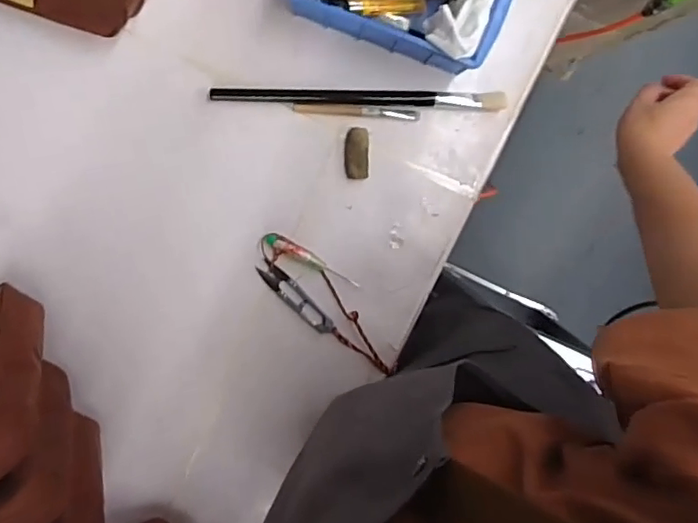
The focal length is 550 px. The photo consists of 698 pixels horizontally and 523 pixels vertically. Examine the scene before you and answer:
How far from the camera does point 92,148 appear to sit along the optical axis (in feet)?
1.88

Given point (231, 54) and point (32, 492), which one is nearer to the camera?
point (32, 492)

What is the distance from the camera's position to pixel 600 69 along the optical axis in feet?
3.58

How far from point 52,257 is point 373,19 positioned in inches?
16.67

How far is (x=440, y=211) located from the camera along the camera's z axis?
596mm

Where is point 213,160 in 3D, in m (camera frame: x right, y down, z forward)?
(-0.144, -0.107, 0.577)

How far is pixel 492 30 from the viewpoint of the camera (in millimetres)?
524

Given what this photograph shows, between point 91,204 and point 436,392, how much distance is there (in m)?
0.44

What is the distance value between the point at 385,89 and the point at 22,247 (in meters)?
0.42

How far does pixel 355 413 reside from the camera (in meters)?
0.39

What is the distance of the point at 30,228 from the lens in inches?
22.73

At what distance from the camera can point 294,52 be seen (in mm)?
568

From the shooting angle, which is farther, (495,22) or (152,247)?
(152,247)

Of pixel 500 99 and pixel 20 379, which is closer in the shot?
pixel 20 379

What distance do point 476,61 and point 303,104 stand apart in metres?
0.17

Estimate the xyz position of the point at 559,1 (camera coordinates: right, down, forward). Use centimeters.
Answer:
(21.6, -26.8, 58.5)

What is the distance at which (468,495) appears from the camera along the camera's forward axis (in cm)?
23.6

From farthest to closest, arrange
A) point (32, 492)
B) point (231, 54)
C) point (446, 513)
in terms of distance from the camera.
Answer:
point (231, 54) > point (32, 492) > point (446, 513)

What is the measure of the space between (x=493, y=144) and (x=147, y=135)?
1.204ft

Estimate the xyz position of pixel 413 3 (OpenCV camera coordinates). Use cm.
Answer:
(6.3, -25.8, 55.8)

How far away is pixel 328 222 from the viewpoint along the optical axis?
0.59 m

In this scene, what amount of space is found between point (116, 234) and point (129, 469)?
269 millimetres

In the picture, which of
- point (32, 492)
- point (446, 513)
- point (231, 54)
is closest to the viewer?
point (446, 513)
